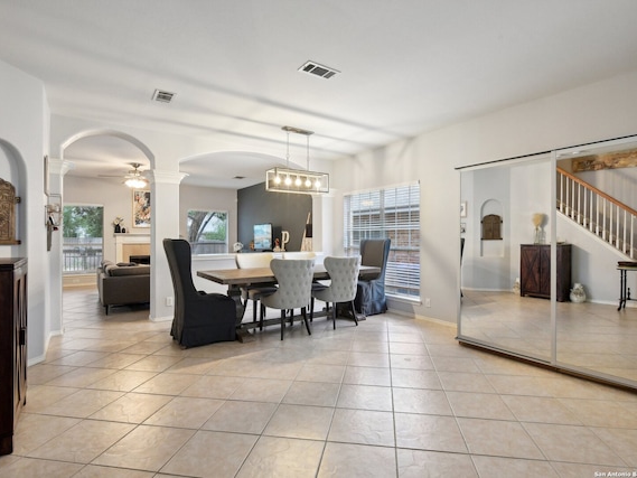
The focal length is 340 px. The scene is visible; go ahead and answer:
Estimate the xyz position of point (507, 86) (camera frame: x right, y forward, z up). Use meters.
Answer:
(1.84, 3.24, 1.48)

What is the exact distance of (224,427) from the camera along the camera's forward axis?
2183mm

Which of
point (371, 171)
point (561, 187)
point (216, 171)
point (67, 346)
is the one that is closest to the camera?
point (561, 187)

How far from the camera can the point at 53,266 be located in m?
4.20

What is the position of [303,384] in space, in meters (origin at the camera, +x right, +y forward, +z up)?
(-0.11, 2.79, -1.19)

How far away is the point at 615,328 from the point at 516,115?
96.2 inches

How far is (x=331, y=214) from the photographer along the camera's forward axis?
256 inches

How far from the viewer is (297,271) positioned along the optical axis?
3.98 metres

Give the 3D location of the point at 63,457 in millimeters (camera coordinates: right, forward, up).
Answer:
(-1382, 1912, -1186)

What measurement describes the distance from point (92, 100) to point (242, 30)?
230 cm

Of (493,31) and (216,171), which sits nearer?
(493,31)

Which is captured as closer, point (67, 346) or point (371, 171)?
point (67, 346)

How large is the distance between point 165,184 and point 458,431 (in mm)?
4568

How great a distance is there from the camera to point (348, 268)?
444cm

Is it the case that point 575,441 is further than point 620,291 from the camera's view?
No

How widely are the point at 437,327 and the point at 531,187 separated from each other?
6.89 ft

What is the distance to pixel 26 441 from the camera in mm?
2068

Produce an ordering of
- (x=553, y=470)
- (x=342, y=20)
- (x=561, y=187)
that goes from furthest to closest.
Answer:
(x=561, y=187) > (x=342, y=20) > (x=553, y=470)

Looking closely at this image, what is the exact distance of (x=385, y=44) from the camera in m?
2.58

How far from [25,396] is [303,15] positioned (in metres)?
3.23

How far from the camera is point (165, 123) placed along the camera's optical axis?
4499mm

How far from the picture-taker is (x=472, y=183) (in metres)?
3.87

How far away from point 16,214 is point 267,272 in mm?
2480
